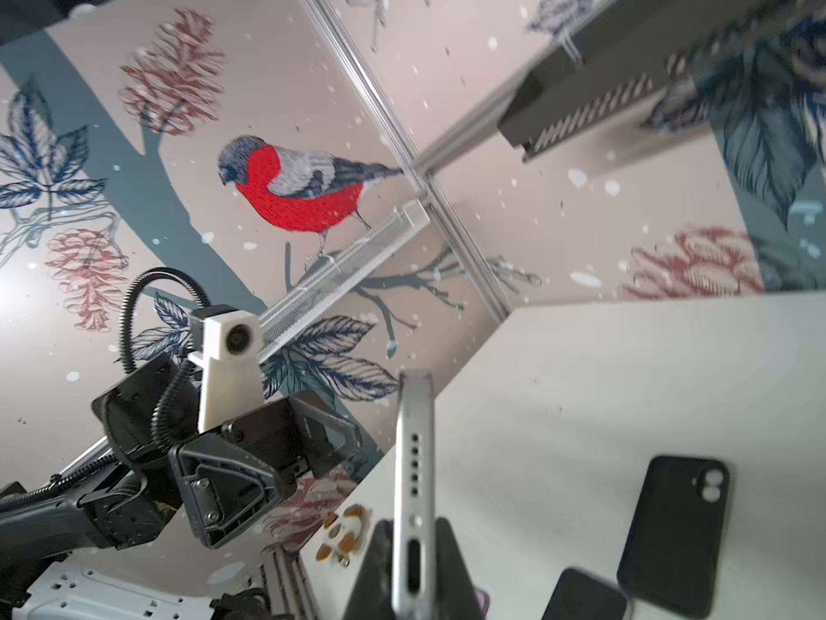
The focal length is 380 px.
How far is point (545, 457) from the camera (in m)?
0.547
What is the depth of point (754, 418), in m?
0.413
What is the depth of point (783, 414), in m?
0.398
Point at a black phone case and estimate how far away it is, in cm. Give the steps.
Location: (667, 571)
Edge pixels: (661, 607), (685, 457)
Size in pixels = √((685 − 661)² + (607 − 457)²) = 152 px
Real size ≈ 14.7 cm
Depth = focal length × real size ÷ size in pixels = 380 × 14.7 ÷ 152 = 36.8 cm
